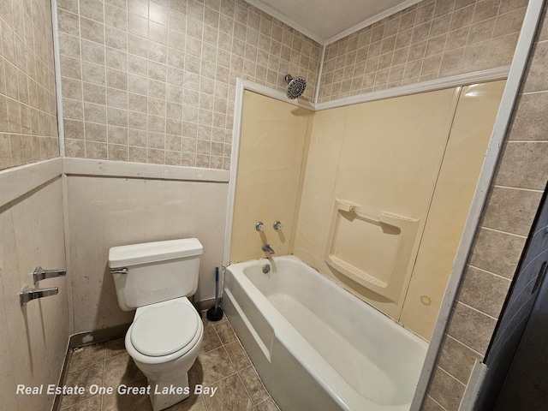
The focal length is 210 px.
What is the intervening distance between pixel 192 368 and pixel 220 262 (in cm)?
73

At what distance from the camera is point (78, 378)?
1.24m

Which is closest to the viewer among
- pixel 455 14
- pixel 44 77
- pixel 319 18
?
pixel 44 77

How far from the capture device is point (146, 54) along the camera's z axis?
1259 mm

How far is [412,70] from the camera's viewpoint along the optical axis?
130cm

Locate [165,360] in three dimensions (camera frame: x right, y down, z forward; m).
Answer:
(-0.50, 0.72, 0.99)

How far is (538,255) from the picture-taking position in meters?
0.76

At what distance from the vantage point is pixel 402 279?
4.45 ft

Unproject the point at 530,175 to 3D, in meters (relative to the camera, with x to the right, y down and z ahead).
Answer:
(0.62, -0.07, 0.52)

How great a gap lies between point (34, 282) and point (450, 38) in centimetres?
219

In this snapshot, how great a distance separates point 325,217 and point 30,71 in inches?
72.2

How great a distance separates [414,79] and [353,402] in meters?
1.70

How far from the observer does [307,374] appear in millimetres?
988

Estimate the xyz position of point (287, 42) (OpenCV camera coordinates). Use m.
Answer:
(0.10, -1.28, 1.67)

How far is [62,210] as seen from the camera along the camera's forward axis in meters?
1.21

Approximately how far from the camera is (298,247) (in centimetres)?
215

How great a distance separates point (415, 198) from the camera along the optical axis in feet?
4.23

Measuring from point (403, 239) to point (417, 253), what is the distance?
105mm

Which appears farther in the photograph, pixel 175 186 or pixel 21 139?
pixel 175 186

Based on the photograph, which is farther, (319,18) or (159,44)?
(319,18)

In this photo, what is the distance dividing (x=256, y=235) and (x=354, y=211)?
2.83ft

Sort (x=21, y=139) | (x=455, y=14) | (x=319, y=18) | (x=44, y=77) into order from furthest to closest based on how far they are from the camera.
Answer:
(x=319, y=18) > (x=455, y=14) > (x=44, y=77) > (x=21, y=139)

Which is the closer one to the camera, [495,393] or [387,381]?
[495,393]
